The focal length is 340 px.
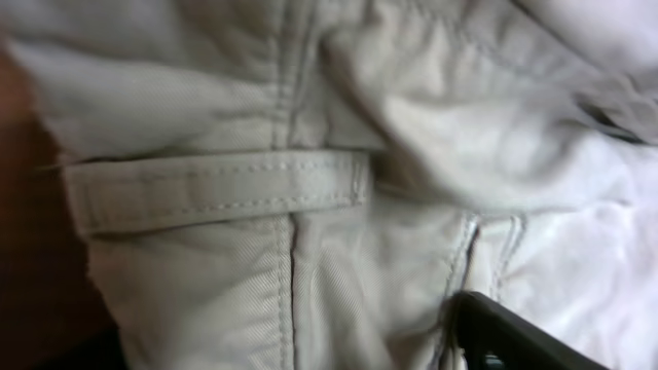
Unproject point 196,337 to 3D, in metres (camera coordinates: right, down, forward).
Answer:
(-0.031, 0.035, 0.077)

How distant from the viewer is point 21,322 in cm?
8.1

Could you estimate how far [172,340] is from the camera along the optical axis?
7.5 centimetres

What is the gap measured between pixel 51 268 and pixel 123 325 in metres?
0.031

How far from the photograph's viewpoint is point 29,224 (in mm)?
83

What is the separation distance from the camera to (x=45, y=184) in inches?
3.33

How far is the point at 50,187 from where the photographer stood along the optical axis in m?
0.085

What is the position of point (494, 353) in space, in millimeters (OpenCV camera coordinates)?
(39, 40, 79)

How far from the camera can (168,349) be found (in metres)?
0.075

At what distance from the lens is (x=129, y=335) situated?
0.066 metres

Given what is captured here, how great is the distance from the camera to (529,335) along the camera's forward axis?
0.221 ft

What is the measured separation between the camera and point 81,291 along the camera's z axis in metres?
0.086

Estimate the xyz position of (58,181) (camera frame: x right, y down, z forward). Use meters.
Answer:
(-0.070, -0.001, 0.086)
